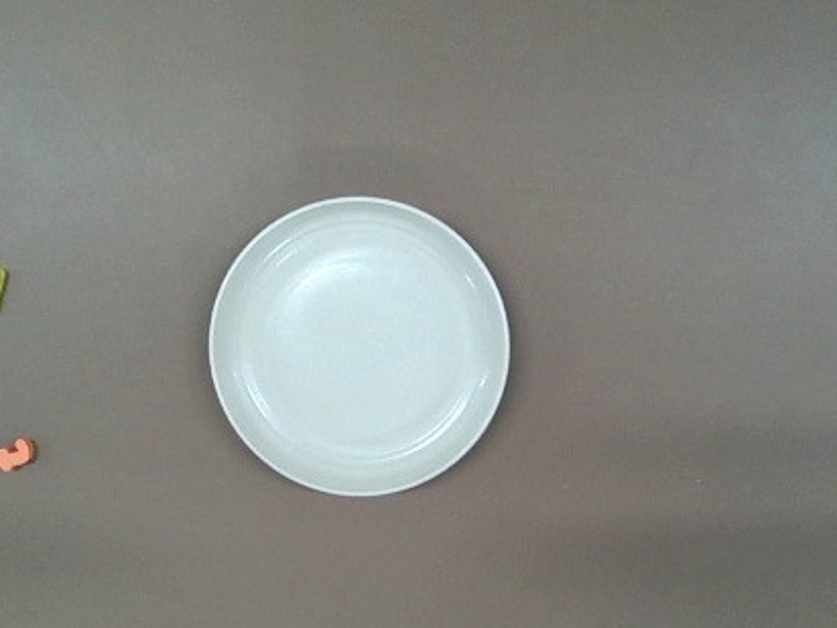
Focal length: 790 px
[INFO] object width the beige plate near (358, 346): 20.0 cm
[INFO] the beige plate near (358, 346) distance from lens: 53.9 cm
